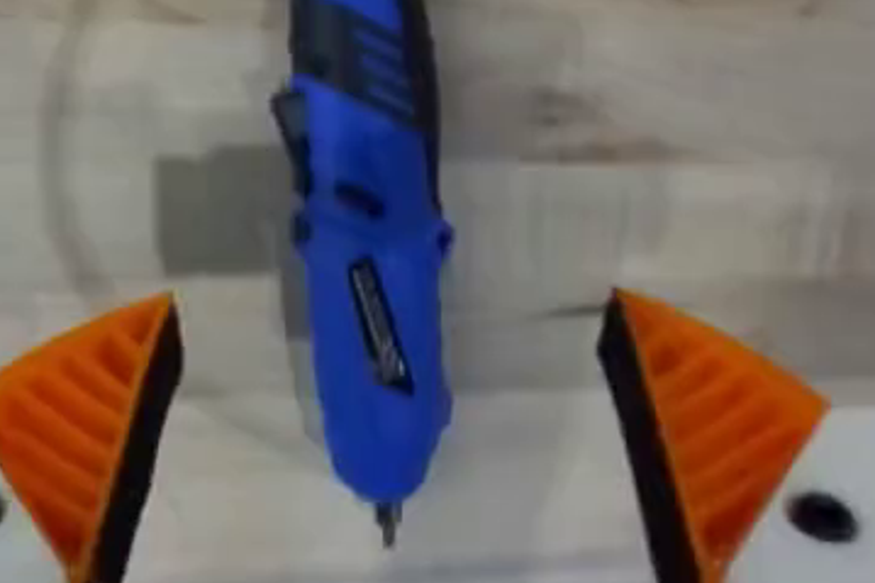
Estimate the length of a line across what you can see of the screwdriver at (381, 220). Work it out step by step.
Physical span ≈ 4.9 cm
Edge pixels: (293, 229), (441, 214)
Span in the image = √((441 − 293)² + (229 − 214)²) = 149 px
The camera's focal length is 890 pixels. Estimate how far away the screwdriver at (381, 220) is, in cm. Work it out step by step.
Depth = focal length × physical span / span in the image = 890 × 4.9 / 149 = 29.3 cm
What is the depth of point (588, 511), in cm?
37.8
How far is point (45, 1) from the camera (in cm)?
29.0
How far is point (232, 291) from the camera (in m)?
0.33
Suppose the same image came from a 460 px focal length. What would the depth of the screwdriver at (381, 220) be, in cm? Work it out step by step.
Depth = focal length × physical span / span in the image = 460 × 4.9 / 149 = 15.1 cm
